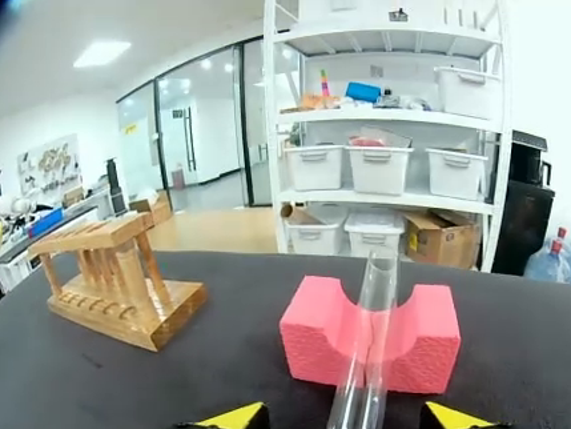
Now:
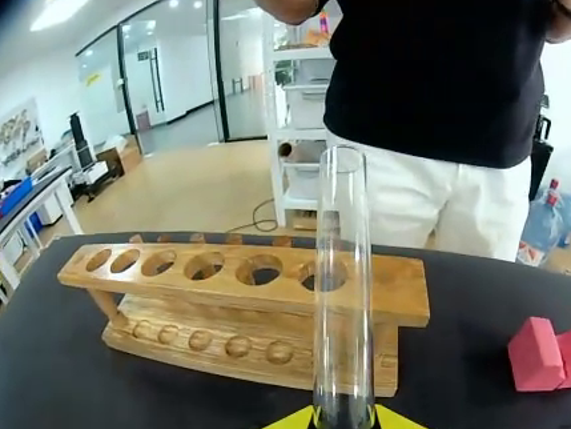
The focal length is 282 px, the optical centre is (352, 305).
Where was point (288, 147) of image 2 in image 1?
[289, 208]
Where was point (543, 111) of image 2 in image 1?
[543, 156]
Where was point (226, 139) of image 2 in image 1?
[251, 204]
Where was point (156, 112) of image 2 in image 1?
[188, 171]
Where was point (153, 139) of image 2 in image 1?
[186, 198]
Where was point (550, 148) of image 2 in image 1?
[552, 193]
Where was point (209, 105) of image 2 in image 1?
[239, 171]
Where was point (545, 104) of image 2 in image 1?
[543, 148]
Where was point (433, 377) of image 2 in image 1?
[199, 342]
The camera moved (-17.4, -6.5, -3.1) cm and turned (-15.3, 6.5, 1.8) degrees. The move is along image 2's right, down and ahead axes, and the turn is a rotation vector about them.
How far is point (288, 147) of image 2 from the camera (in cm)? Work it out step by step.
In image 1: (289, 208)
Lens distortion: too large to triangulate
Depth by eye ≈ 119.9 cm
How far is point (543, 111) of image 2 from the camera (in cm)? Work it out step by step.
In image 1: (543, 156)
Lens distortion: too large to triangulate
Depth by eye ≈ 113.5 cm
